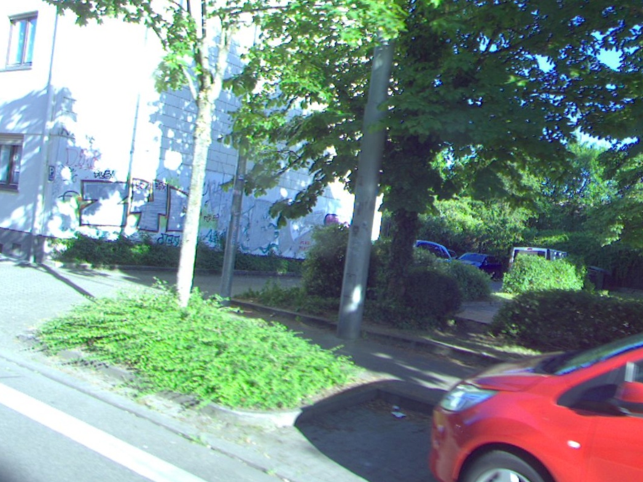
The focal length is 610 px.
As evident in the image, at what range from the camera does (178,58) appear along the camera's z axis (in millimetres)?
6831

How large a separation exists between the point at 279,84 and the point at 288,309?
130 inches

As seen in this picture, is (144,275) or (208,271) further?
(208,271)

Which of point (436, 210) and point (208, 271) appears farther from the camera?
point (208, 271)

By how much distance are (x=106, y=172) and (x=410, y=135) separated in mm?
9094

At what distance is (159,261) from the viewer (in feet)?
51.5

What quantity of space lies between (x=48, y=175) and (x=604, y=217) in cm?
1905

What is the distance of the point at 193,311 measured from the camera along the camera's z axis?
634cm

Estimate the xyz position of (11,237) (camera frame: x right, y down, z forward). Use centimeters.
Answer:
(-704, -7, 1488)

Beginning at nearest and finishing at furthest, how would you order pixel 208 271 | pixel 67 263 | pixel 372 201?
pixel 372 201 < pixel 67 263 < pixel 208 271

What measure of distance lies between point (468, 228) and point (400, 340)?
106 feet

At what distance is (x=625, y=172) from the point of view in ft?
72.4

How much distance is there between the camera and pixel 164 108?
51.6 ft

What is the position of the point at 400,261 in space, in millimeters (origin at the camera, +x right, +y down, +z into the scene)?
(1300, 319, 9798)

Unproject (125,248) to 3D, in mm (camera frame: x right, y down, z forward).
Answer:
(-4590, 186, 15073)

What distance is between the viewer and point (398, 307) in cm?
955

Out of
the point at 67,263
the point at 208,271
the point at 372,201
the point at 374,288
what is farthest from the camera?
the point at 208,271

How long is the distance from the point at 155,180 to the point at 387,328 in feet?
29.4

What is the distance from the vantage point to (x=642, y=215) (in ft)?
71.6

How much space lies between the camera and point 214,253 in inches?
677

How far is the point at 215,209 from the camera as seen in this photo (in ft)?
57.0

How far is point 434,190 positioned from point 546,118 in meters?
1.76

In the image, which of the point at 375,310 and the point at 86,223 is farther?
the point at 86,223
